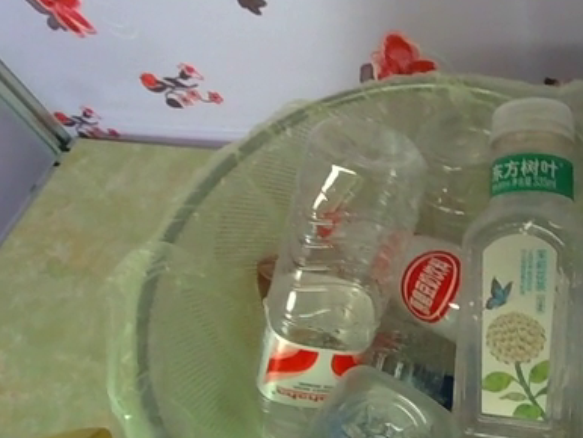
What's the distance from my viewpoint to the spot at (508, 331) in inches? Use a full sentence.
In camera coordinates, the spot at (508, 331) has a depth of 9.5 inches.
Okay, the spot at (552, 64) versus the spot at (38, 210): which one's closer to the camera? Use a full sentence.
In the comparison between the spot at (552, 64) and the spot at (38, 210), the closer to the camera is the spot at (552, 64).
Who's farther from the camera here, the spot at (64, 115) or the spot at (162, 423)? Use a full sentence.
Checking the spot at (64, 115) against the spot at (162, 423), the farther from the camera turns out to be the spot at (64, 115).
